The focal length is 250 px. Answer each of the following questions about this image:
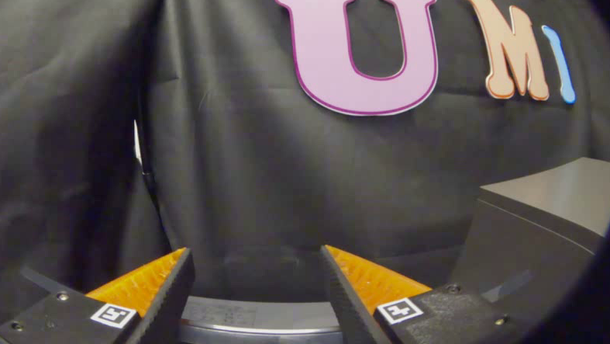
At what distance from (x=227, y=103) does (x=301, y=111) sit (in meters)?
0.106

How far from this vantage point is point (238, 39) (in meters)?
0.319

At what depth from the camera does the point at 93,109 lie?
223 millimetres

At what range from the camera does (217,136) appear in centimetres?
34.3

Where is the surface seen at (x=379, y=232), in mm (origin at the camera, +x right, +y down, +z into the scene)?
(118, 108, 377)

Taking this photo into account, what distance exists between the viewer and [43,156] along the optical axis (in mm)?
160

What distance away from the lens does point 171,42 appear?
307mm

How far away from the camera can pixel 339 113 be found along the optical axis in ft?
1.140

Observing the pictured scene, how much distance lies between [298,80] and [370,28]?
0.156 metres

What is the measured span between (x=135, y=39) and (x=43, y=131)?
21.3cm

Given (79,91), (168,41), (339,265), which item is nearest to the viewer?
(339,265)

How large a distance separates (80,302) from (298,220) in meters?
0.324

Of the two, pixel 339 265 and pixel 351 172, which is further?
pixel 351 172

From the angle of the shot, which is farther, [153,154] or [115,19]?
[153,154]

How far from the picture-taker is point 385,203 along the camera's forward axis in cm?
36.8

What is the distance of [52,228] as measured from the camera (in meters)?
0.174

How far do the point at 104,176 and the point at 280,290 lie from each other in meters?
0.345

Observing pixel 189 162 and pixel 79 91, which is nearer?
pixel 79 91

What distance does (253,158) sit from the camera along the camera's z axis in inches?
13.74

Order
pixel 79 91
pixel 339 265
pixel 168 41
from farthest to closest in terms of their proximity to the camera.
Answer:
pixel 168 41 → pixel 79 91 → pixel 339 265

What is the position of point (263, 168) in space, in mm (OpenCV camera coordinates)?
(-58, -6, 352)

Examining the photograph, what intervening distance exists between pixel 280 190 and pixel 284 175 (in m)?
0.027

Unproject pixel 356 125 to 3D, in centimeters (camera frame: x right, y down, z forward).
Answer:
(7.4, -7.4, 35.0)
